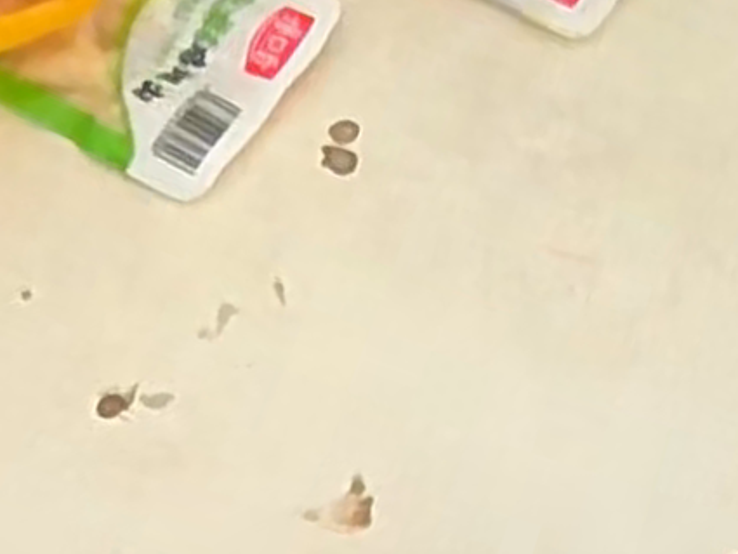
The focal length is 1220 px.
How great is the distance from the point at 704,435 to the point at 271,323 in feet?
0.407

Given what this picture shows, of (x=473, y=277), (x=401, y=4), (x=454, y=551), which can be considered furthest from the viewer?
(x=401, y=4)

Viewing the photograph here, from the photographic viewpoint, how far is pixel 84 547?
33.1 centimetres

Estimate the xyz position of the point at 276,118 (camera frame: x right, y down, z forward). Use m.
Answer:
(-0.027, -0.048, 0.382)

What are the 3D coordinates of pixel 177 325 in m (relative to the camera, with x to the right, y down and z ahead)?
(-0.051, 0.013, 0.357)

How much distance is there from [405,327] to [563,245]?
51 millimetres

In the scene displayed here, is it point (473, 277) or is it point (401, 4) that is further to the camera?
point (401, 4)

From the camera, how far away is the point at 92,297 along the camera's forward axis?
36.5 centimetres

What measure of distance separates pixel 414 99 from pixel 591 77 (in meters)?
0.056

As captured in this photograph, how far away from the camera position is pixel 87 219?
377 millimetres

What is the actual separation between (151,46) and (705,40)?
17.3 cm

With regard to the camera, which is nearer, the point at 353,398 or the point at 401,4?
the point at 353,398

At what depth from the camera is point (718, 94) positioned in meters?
0.364

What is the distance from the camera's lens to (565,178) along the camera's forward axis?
1.179 ft

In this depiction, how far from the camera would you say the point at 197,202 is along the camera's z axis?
1.225ft

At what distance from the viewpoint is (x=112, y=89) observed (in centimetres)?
39.0

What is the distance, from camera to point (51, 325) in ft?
1.188

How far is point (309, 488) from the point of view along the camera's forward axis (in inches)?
12.97

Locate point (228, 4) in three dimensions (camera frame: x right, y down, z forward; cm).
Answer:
(-4.3, -8.7, 39.8)

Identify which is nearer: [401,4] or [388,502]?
[388,502]

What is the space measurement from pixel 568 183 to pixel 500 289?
0.039 m

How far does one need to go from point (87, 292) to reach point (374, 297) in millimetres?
80

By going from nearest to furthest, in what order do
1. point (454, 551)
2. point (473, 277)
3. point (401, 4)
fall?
point (454, 551), point (473, 277), point (401, 4)
